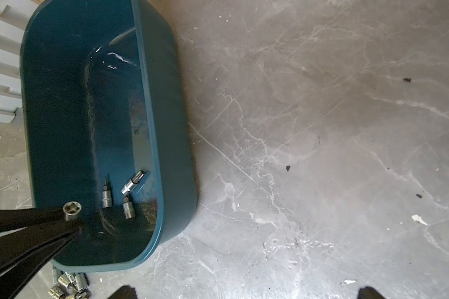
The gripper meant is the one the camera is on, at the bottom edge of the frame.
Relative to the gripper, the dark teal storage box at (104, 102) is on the left.
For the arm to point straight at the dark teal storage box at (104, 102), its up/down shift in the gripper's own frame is 23 mm up.
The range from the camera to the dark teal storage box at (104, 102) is 289 mm.
